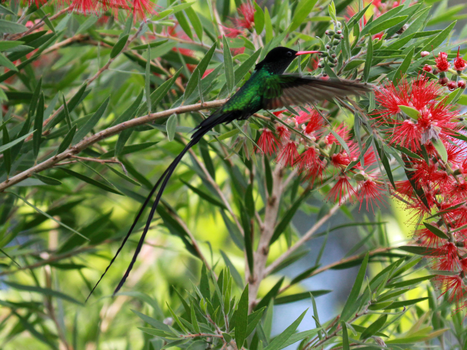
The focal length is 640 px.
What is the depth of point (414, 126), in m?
0.372
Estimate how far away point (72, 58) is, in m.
0.576
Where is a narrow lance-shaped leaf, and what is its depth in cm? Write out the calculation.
Pixel: (38, 126)
Edges: (35, 158), (41, 93)
Size in the image = √((41 − 35)² + (158 − 93)²) = 65 px
True size ≈ 4.1 cm
Depth = focal length × true size / size in the image = 640 × 4.1 / 65 = 40.4 cm
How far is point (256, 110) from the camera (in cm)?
42.8
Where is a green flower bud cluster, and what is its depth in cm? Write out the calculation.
Pixel: (330, 48)
Edges: (323, 67), (337, 29)
Size in the image = √((337 − 323)² + (67 − 29)²) = 40 px
True size ≈ 2.5 cm
Depth = focal length × true size / size in the image = 640 × 2.5 / 40 = 40.0 cm
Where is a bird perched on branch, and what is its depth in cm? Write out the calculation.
Pixel: (249, 105)
Edges: (90, 294), (319, 51)
Size in the image = √((319 − 90)² + (294 − 51)²) = 334 px
True size ≈ 21.5 cm
Depth = focal length × true size / size in the image = 640 × 21.5 / 334 = 41.2 cm
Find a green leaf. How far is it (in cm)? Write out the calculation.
Pixel: (42, 291)
Edges: (3, 281), (81, 303)
Size in the image = √((81 − 3)² + (303 − 281)²) = 81 px
True size ≈ 6.5 cm
Depth = focal length × true size / size in the image = 640 × 6.5 / 81 = 51.4 cm
